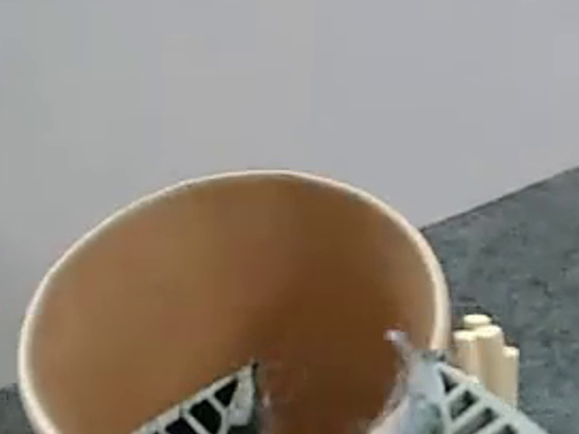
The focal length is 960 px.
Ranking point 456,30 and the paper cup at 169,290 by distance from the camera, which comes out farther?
point 456,30
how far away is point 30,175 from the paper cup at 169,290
18.6cm
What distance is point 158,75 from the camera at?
37.0cm
